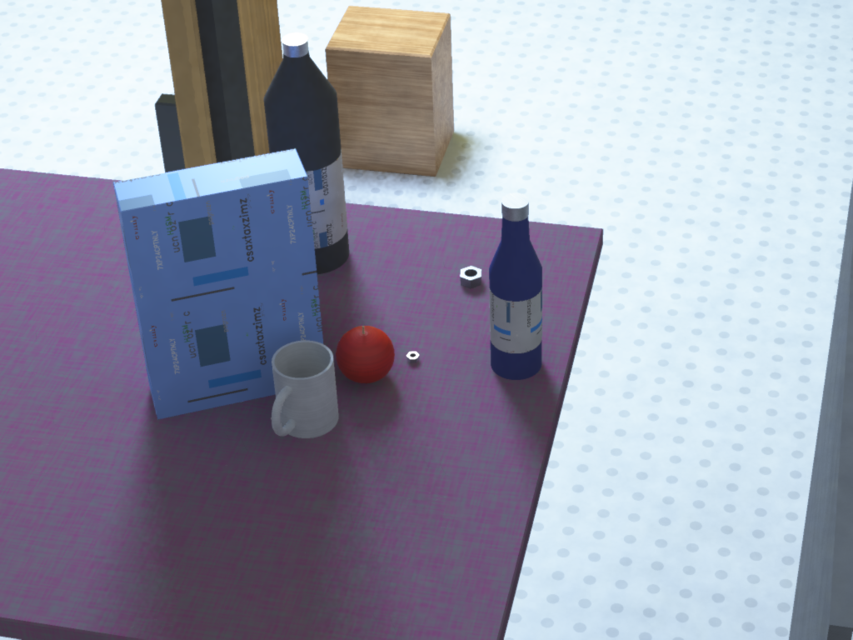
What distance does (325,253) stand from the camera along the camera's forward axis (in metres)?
2.16

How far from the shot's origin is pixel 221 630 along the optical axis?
1.72 metres

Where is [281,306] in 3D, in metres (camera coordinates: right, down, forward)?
(-0.161, -0.015, 1.924)

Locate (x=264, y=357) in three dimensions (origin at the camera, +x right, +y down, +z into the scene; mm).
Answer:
(-184, 42, 1960)

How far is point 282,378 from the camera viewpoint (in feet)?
6.21

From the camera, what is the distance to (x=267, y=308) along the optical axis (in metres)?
1.92

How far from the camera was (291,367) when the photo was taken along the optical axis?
1952 millimetres

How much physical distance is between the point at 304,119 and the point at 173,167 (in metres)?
1.75

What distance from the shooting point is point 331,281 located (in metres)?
2.17

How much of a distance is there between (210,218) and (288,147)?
0.865ft

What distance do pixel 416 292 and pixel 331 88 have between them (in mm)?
274

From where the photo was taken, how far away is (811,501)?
229.1 centimetres

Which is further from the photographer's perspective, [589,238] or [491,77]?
[491,77]

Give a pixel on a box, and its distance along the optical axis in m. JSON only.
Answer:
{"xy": [220, 277], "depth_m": 1.877}

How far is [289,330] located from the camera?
1.95 metres

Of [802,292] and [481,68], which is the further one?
[481,68]

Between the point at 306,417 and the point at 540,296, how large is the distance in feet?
0.97

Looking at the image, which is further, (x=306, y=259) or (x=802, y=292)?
(x=802, y=292)
